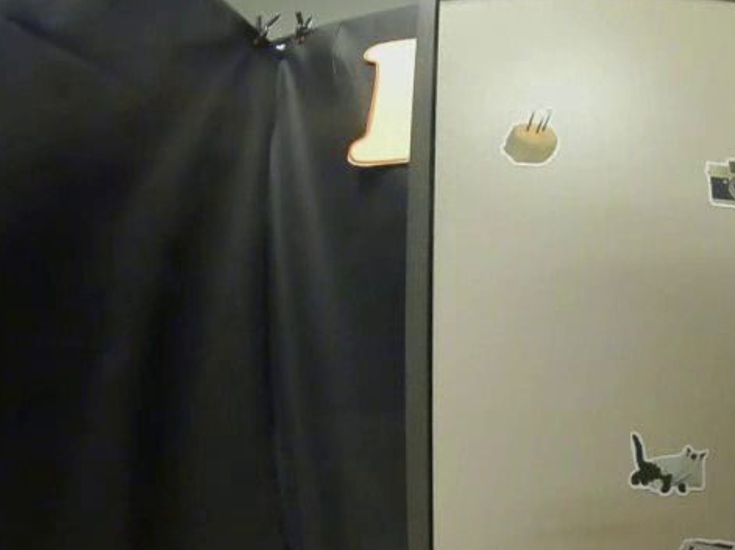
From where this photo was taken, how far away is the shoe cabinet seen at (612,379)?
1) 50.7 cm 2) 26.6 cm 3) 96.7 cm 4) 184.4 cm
2)
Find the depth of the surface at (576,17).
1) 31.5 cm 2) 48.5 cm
1)
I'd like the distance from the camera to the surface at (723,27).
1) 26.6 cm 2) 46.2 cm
1)
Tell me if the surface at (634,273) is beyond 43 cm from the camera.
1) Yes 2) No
2)
